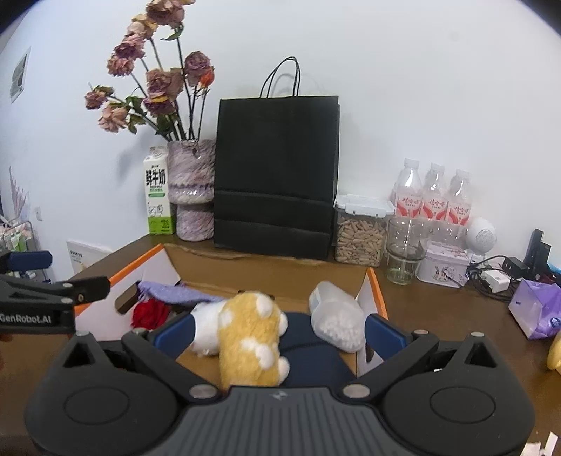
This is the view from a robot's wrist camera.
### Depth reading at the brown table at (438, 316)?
The depth is 13.9 inches.

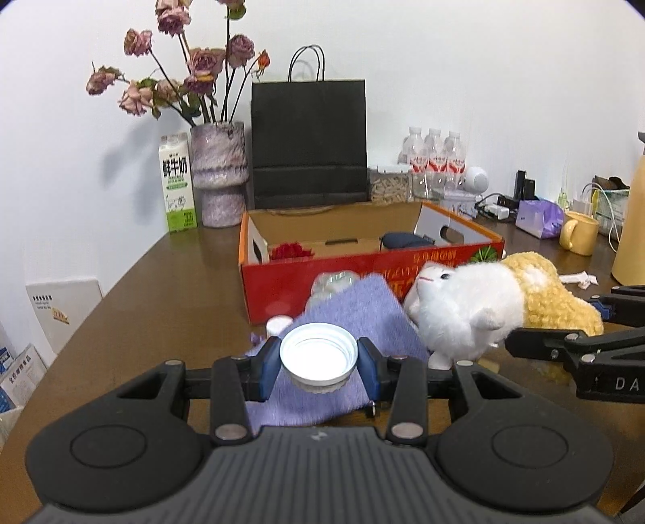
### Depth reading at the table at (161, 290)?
The depth is 15.4 inches.

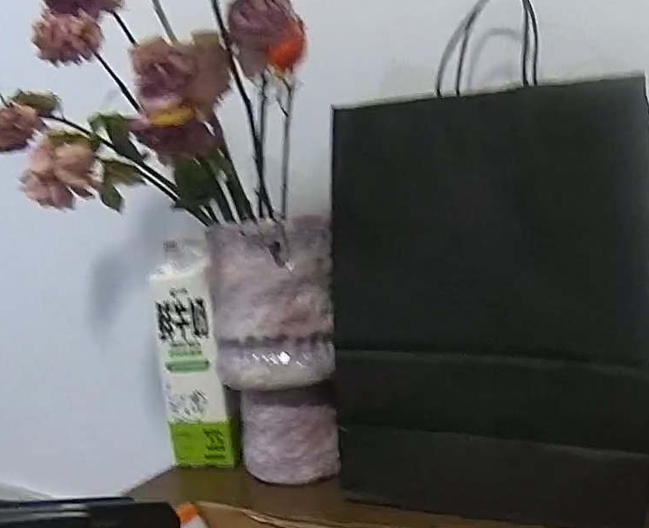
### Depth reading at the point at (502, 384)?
The depth is 17.5 inches.

